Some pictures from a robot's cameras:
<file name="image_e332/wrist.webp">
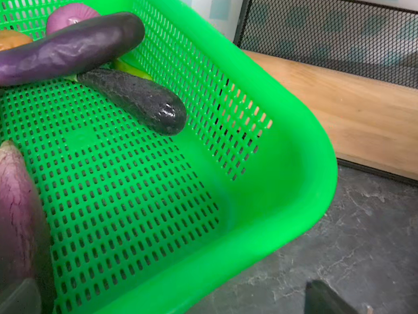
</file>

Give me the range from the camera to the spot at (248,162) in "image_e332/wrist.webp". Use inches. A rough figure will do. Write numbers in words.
nine inches
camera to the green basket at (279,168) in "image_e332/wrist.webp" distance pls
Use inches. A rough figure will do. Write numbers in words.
eight inches
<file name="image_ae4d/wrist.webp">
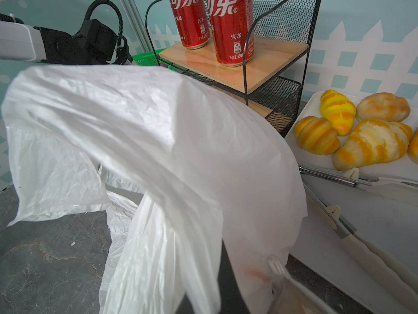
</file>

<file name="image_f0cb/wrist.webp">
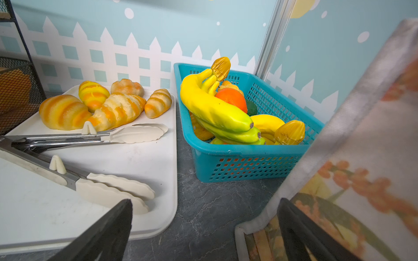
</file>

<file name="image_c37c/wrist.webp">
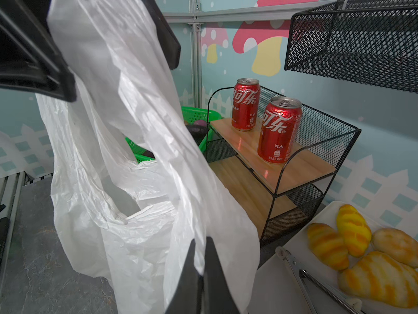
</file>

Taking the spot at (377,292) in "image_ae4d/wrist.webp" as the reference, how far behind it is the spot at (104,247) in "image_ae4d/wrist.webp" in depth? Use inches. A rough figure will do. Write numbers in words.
five inches
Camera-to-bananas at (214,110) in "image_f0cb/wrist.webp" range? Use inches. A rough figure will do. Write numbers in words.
seven inches
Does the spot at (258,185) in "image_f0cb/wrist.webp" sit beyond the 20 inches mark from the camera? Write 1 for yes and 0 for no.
0
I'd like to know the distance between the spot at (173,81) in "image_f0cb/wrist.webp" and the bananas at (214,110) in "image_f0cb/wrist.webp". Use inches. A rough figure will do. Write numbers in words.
thirteen inches
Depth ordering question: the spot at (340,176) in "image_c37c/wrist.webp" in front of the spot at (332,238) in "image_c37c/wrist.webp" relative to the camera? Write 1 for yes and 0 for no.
0
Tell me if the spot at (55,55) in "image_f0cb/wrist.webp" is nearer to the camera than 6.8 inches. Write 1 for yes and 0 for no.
0
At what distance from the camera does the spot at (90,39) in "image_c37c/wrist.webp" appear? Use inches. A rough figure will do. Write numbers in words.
three inches
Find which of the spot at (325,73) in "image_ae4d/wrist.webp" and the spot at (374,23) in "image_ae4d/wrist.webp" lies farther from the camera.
the spot at (325,73) in "image_ae4d/wrist.webp"
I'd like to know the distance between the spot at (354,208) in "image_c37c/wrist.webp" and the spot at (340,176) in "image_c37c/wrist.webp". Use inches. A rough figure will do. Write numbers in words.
three inches
